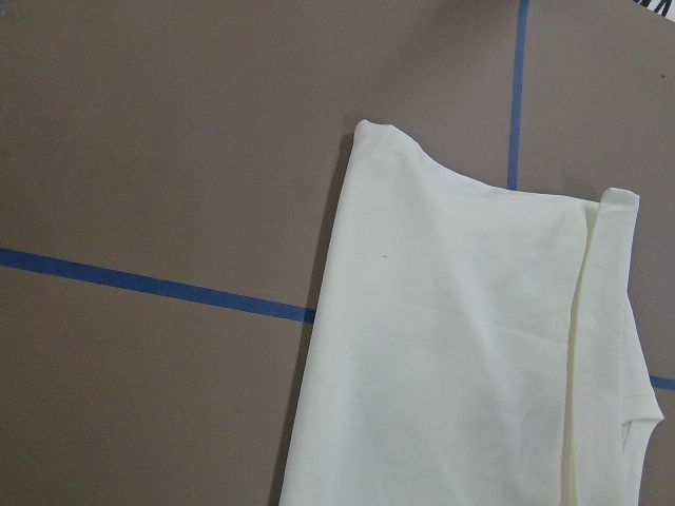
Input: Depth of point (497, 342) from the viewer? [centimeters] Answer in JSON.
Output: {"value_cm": 38.2}
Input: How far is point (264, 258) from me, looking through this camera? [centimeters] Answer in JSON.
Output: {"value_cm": 33.3}
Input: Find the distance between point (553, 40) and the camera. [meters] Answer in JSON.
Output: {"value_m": 0.471}
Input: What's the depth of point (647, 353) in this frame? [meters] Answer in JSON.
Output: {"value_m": 0.439}
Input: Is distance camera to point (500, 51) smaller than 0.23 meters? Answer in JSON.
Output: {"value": false}
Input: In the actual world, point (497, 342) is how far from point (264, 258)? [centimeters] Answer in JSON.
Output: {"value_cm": 19.2}
